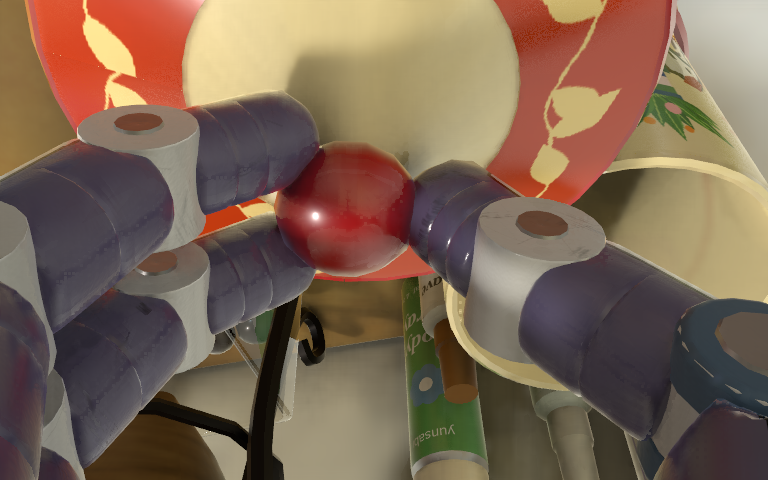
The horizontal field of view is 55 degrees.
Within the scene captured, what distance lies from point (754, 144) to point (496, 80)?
1.707ft

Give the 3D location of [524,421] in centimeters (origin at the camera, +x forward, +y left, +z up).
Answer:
(45.1, -8.7, -11.2)

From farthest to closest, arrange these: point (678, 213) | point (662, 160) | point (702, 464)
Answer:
point (678, 213)
point (662, 160)
point (702, 464)

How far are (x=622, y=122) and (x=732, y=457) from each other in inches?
4.40

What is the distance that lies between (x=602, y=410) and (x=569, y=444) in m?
0.283

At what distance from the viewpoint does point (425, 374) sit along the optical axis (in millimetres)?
404

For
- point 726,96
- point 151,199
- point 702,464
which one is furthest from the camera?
point 726,96

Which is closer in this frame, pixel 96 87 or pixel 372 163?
pixel 372 163

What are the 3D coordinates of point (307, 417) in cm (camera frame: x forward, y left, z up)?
(48.7, 5.1, -11.8)

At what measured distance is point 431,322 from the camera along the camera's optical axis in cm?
36.9

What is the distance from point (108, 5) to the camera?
14.2 centimetres

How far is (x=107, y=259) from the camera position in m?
0.087

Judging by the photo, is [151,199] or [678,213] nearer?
[151,199]

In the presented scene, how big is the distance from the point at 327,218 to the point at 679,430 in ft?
0.190

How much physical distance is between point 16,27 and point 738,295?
0.344m

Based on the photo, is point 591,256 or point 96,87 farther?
point 96,87

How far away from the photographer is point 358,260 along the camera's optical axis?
119mm

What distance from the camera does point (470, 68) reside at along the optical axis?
136 mm

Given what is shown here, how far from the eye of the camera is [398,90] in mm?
128

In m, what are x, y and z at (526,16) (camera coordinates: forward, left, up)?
(0.139, -0.027, 0.043)

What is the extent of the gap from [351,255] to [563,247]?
34 mm

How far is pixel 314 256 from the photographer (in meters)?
0.119

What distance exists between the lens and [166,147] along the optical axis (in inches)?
3.80
